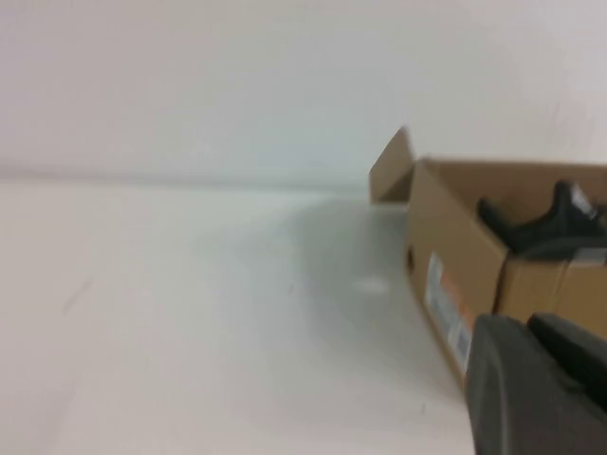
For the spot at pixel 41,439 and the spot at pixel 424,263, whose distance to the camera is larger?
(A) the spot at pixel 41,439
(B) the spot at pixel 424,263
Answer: B
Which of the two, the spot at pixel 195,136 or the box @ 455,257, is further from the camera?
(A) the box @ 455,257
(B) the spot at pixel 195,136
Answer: B
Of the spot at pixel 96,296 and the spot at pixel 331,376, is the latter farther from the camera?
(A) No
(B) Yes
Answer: A
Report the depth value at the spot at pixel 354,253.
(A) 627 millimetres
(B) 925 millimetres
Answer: A
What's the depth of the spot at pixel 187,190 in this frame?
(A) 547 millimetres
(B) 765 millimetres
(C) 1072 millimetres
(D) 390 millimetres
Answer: B
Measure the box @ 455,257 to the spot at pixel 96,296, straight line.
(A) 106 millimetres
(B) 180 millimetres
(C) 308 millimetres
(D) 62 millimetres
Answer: C
